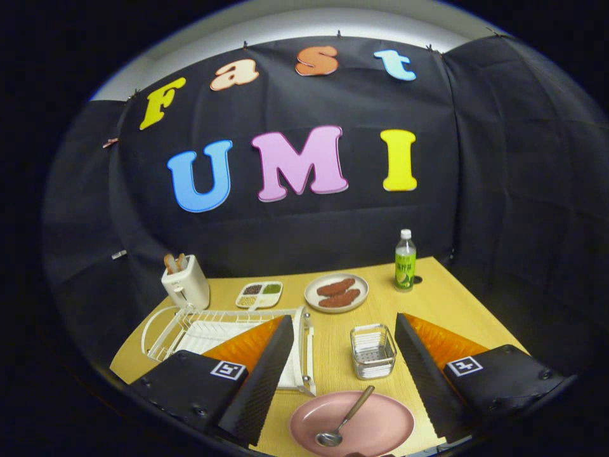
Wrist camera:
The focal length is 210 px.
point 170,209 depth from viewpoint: 81 cm
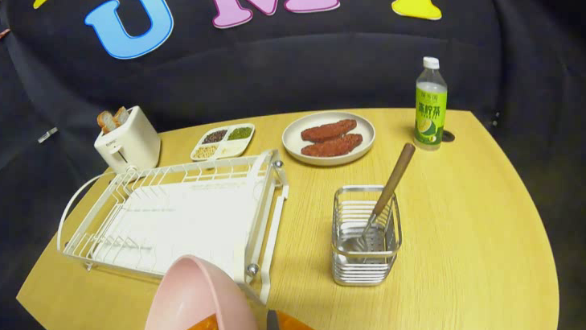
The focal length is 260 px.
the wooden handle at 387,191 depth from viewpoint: 29 cm
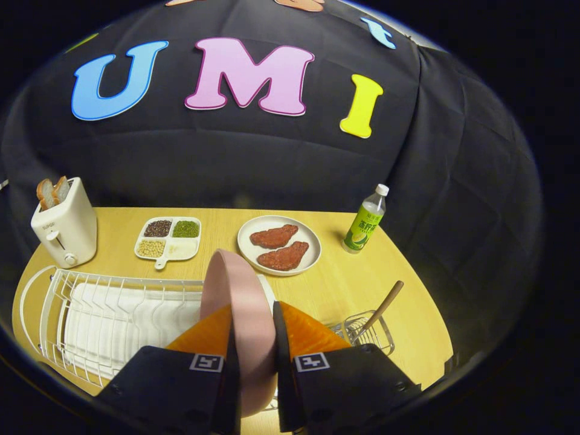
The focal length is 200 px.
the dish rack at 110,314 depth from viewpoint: 20 cm
